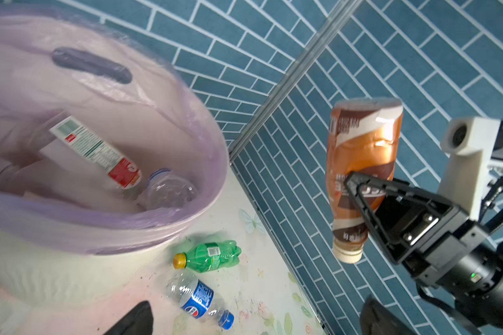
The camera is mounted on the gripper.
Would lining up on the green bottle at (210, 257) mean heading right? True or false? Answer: False.
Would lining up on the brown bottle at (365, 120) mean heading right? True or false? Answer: True.
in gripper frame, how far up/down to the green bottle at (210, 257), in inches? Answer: It's 10.2 in down.
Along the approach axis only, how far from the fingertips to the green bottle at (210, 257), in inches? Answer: 11.8 in or so.
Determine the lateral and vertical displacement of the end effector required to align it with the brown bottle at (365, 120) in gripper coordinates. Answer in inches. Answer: Shift 3.6 in right and 2.2 in up.
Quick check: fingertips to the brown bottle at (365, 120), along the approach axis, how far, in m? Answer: 0.115 m in the pointing direction.
